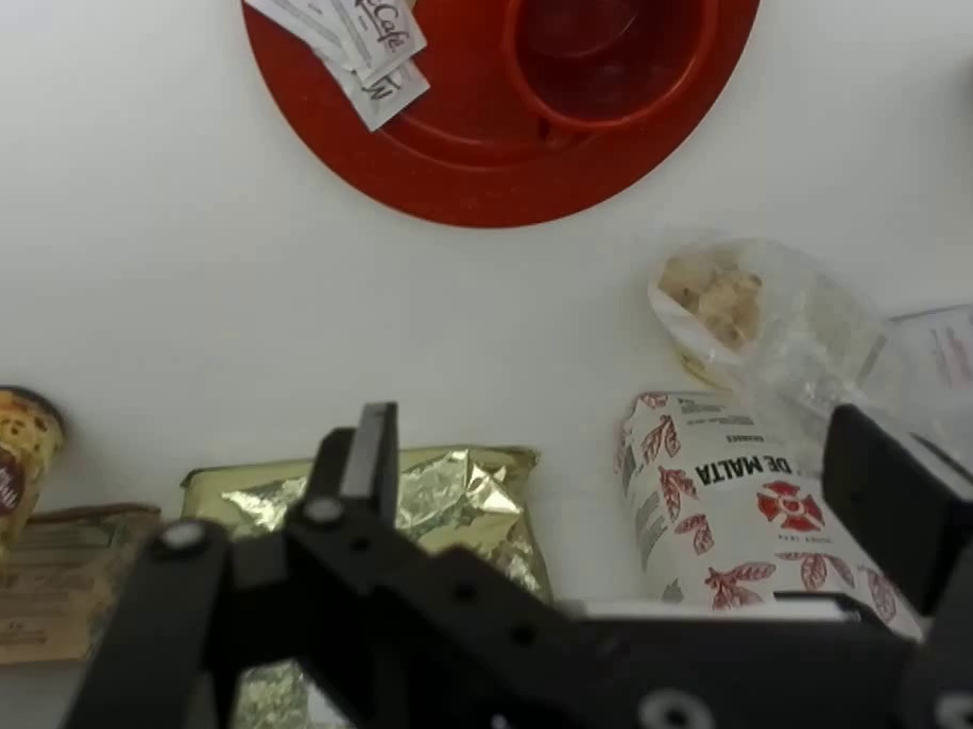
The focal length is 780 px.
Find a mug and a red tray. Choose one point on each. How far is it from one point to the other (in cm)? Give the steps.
Mug: pixel (609, 24), depth: about 41.9 cm
Red tray: pixel (466, 165), depth: about 45.8 cm
Offset in the image plane: about 10.1 cm
Depth offset = 45.8 - 41.9 = 3.9 cm
Straight-line distance = sqrt(offset in the image plane^2 + depth offset^2) = sqrt(10.1^2 + 3.9^2) = 10.8 cm
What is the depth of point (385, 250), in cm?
50.4
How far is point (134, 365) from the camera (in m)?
0.560
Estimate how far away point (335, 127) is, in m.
0.438
